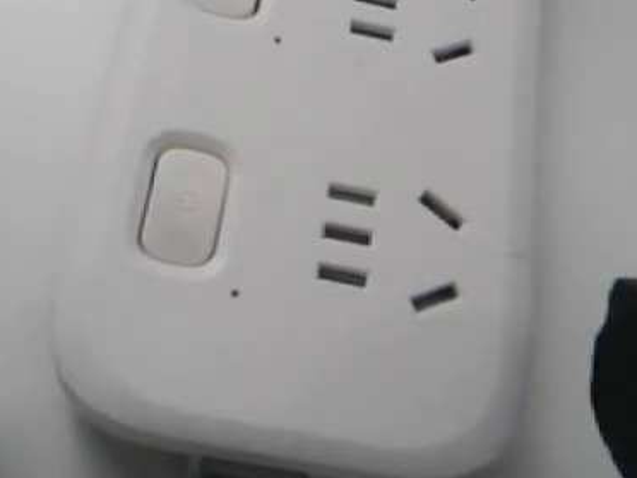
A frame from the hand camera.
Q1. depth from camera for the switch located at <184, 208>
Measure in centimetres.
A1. 12.3 centimetres.

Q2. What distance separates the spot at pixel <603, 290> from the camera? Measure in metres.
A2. 0.170 metres.

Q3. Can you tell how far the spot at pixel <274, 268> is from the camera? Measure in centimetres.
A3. 12.4 centimetres.

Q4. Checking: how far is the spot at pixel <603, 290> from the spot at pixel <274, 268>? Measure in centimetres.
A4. 7.7 centimetres.

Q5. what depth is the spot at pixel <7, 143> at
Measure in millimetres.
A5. 153 millimetres.

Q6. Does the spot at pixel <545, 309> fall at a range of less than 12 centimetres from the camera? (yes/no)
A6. No.

